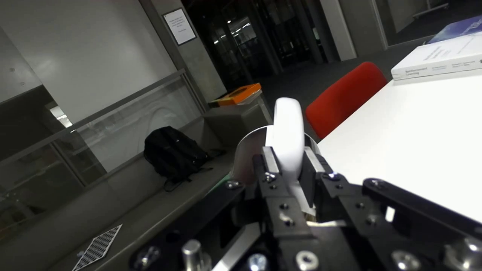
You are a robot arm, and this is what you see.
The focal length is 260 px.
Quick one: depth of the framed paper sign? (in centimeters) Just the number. 247.5
